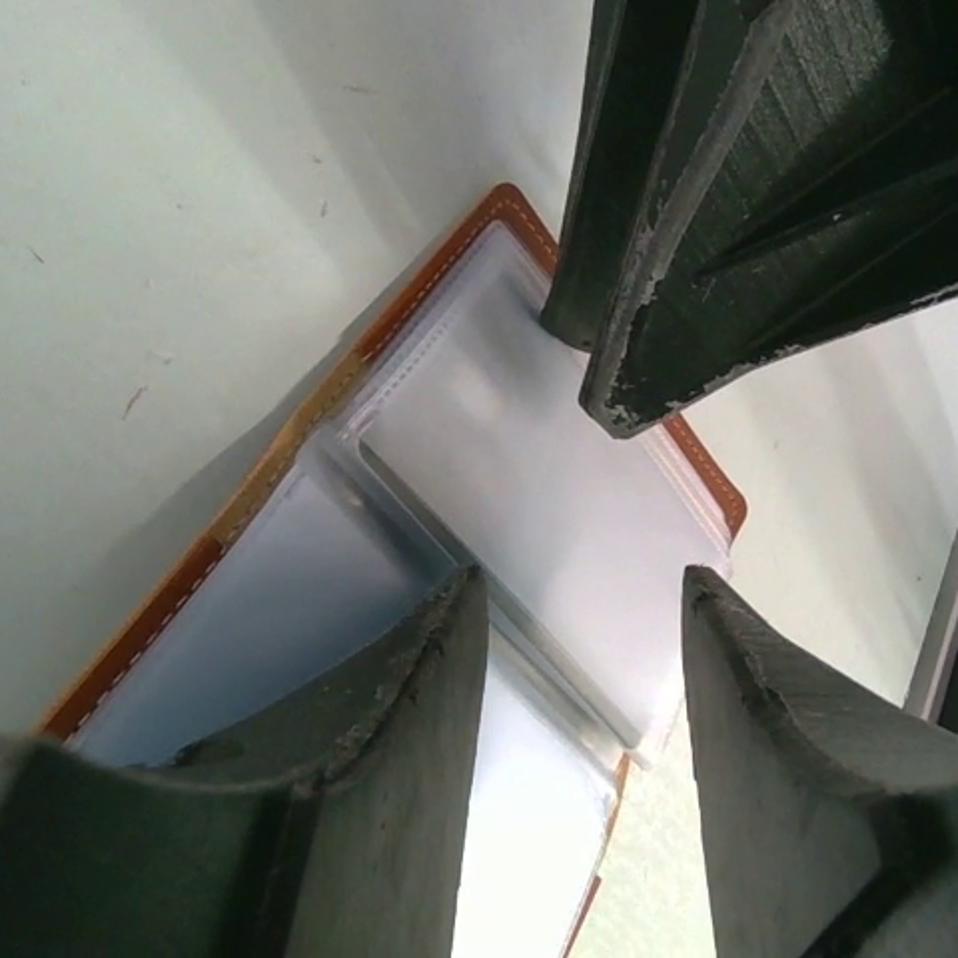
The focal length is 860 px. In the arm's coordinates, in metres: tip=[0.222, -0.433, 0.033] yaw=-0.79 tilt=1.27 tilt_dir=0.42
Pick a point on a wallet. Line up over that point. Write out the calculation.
Wallet: pixel (436, 468)
Where the gripper would land: (515, 590)
Gap right in the image ~ -0.020 m
Gap up in the image ~ 0.020 m
Image right, in the arm's axes = (cos(yaw), sin(yaw)) = (cos(-0.79), sin(-0.79)) = (0.704, -0.710)
Image up, in the arm's axes = (-sin(yaw), cos(yaw)) = (0.710, 0.704)
Move = gap right * image right + gap up * image up = -0.020 * (0.704, -0.710) + 0.020 * (0.710, 0.704) = (0.000, 0.028) m
Target = tip + move = (0.222, -0.433) + (0.000, 0.028) = (0.222, -0.405) m
Length of the move = sqrt(0.000**2 + 0.028**2) = 0.028 m
Lined up already (within 0.02 m)? 0.028 >= 0.02, so no
